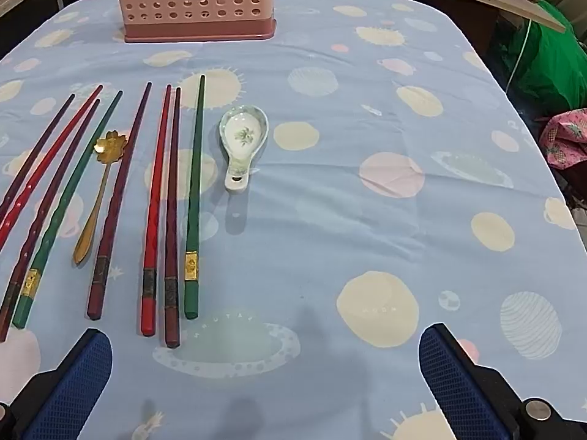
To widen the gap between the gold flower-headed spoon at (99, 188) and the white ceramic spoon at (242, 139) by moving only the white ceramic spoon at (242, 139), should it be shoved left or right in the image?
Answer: Right.
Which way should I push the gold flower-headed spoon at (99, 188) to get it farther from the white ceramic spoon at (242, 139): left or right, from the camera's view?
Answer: Left.
